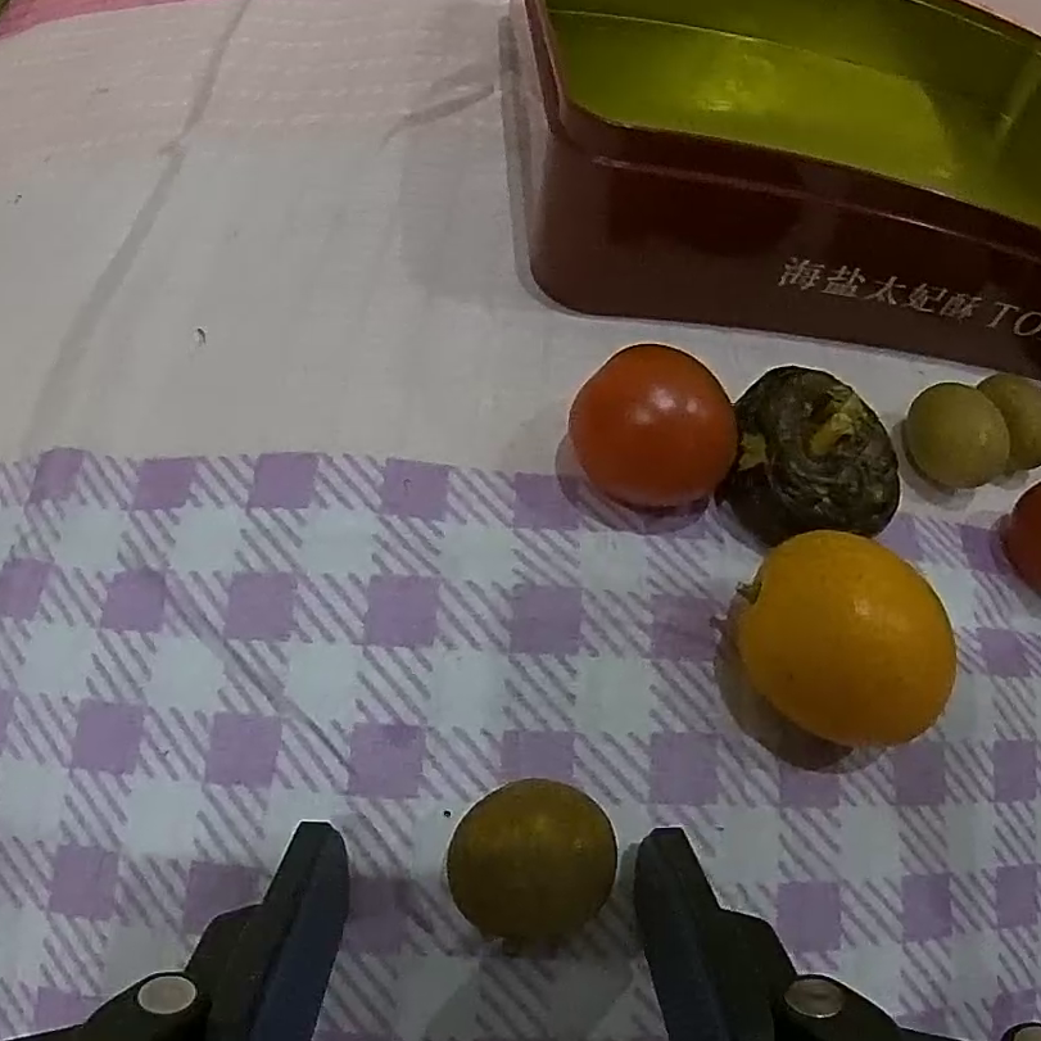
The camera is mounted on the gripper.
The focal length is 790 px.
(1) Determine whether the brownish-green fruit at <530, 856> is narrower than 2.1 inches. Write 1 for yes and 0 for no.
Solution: 1
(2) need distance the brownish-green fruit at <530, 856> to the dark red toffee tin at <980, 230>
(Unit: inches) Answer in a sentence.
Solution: It's about 6.4 inches.
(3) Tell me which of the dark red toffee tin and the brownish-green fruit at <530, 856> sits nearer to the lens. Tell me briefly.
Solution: The brownish-green fruit.
